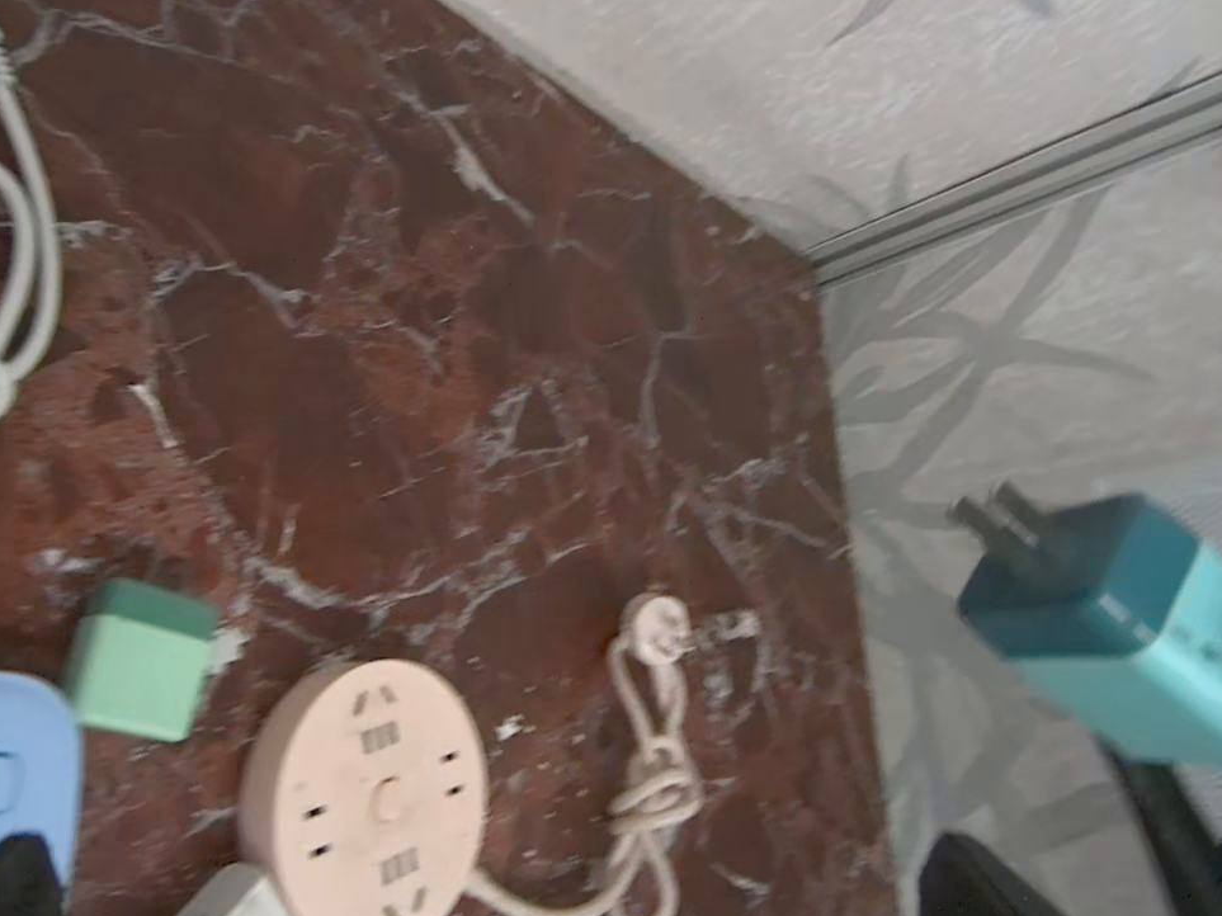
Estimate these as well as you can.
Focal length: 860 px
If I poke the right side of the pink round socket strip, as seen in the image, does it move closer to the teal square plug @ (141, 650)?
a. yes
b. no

a

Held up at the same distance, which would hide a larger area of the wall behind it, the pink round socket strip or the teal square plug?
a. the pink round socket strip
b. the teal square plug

a

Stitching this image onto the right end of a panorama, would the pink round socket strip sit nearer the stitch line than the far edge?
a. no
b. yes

b

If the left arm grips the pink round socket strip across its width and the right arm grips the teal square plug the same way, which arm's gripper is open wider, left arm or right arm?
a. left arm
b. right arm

a

